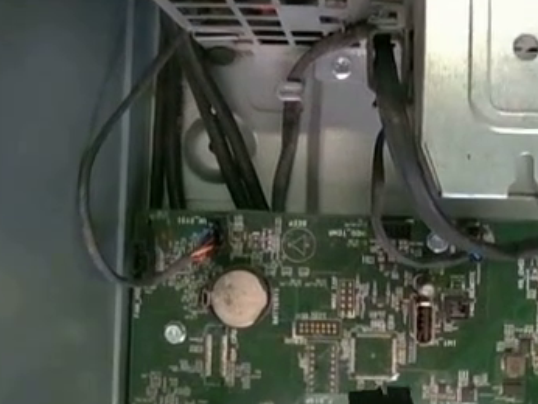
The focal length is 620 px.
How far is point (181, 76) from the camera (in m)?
0.241
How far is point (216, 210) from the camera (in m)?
0.226
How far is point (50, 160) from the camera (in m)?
0.166
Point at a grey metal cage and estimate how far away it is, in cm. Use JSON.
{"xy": [521, 31], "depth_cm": 14.5}
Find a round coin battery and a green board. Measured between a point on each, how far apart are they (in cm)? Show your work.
Round coin battery: pixel (238, 296), depth ≈ 21.8 cm
Green board: pixel (366, 311), depth ≈ 22.4 cm
Offset across the image ≈ 4.6 cm
Depth offset = 22.4 - 21.8 = 0.6 cm
Distance = √(offset across the image² + depth offset²) = √(4.6² + 0.6²) = 4.6 cm
